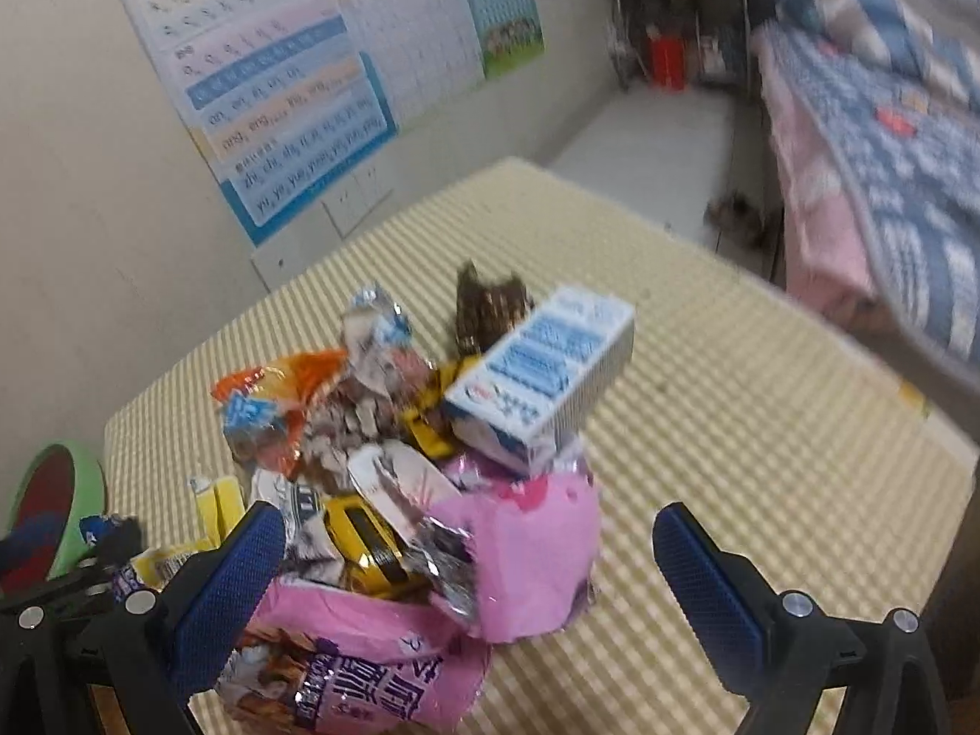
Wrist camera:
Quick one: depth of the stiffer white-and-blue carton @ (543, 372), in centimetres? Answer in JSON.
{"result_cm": 22.3}
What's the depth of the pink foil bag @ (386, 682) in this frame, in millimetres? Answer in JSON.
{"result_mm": 151}
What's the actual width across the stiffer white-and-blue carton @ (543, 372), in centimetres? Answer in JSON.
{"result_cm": 6.0}
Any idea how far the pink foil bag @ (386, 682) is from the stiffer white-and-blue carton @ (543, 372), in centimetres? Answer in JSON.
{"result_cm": 16.0}
